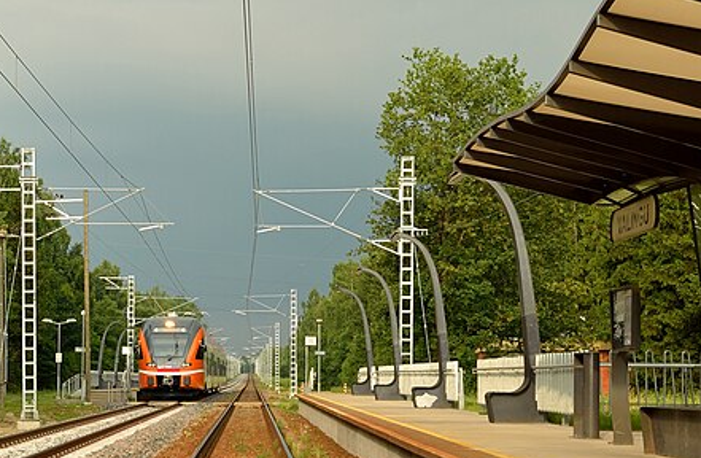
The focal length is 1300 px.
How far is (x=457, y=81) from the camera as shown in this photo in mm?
67871

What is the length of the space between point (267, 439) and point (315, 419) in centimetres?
1046

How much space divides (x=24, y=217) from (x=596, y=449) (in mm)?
28191

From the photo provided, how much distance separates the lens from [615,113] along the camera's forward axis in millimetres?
12463

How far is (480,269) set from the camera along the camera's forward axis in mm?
65895

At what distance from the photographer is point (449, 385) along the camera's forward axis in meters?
35.0

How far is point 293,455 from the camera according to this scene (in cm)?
2390

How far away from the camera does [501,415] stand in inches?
917

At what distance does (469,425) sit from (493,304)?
143ft

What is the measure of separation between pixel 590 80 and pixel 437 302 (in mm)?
24184

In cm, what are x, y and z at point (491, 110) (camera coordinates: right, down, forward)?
(725, -606, 6725)

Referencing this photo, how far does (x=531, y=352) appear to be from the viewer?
77.6 ft

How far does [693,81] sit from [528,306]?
12.6 metres

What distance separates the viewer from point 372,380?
1988 inches

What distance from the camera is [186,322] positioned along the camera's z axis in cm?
5822

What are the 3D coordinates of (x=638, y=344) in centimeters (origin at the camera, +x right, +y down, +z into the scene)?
(333, 134, 1515)

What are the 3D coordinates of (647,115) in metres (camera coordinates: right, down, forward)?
(2.78, -1.06, 12.27)

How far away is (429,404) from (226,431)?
5.49 meters
